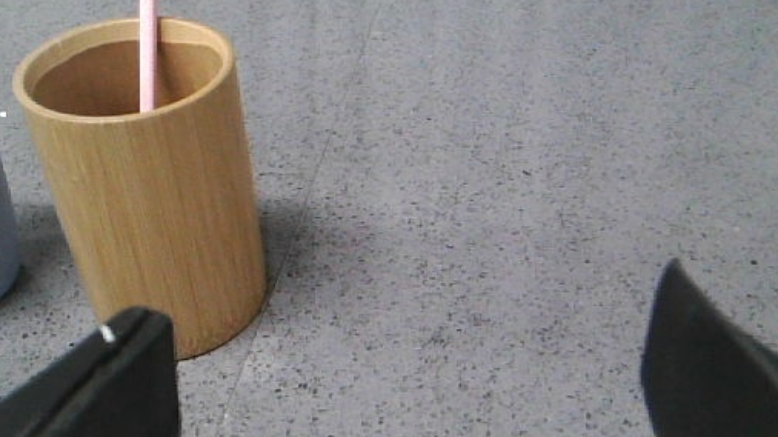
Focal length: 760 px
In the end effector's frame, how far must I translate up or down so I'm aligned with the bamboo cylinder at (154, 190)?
down by 4.4 cm
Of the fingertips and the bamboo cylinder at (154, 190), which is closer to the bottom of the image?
the fingertips
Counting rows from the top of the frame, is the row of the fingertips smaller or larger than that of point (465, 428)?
smaller
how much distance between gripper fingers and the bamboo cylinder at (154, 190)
roughly 19.2 cm
